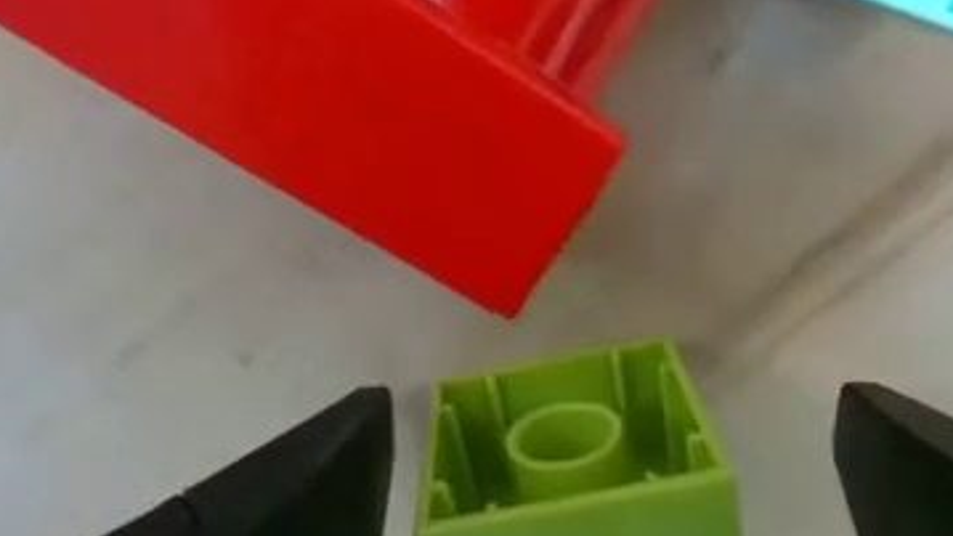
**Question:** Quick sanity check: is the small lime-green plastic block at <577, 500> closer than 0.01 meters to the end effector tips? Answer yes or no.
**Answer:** No

